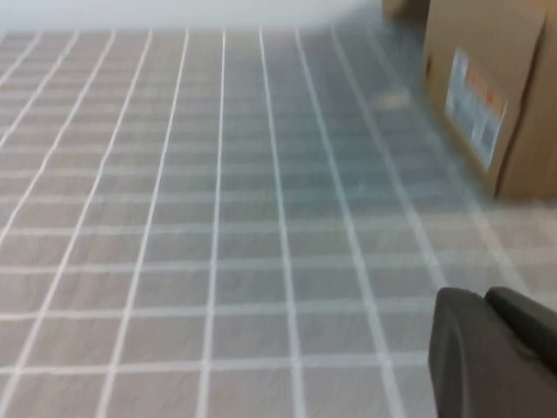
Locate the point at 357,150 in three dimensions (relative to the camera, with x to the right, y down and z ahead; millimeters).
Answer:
(72, -62, 464)

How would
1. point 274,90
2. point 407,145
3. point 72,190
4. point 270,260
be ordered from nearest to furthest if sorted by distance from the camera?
1. point 270,260
2. point 72,190
3. point 407,145
4. point 274,90

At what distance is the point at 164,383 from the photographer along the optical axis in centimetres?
27.3

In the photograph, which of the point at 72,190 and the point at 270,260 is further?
the point at 72,190

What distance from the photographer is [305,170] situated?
437mm

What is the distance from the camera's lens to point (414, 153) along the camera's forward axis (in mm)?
460

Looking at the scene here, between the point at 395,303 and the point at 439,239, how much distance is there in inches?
2.87

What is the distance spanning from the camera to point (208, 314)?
0.31m

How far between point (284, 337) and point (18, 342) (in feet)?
0.48

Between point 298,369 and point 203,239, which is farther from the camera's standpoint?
point 203,239

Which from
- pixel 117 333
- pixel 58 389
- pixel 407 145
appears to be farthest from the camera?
pixel 407 145

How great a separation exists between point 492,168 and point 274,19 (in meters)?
0.42

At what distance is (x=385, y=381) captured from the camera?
0.907 feet

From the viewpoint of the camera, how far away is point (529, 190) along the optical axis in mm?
398

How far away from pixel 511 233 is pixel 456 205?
1.72 inches

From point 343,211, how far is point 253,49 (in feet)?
1.14

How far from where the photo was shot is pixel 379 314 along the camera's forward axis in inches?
12.32

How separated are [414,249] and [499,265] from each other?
0.177ft

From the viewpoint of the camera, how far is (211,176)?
16.91 inches

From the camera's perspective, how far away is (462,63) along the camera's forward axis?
44.2cm

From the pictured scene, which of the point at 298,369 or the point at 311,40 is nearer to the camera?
the point at 298,369

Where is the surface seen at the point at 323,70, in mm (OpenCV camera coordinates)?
(55, -172, 608)

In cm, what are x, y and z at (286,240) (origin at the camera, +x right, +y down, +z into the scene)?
(0.8, 1.4, 36.5)
